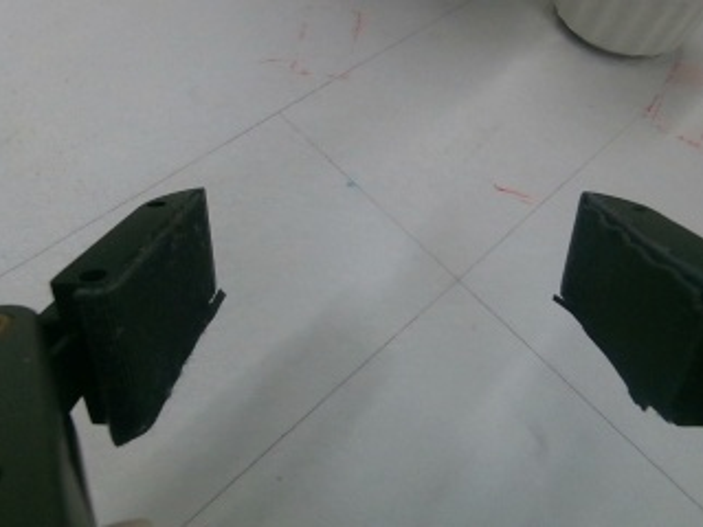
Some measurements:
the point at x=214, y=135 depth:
17.5 centimetres
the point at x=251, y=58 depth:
19.4 centimetres
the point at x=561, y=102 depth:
19.2 centimetres
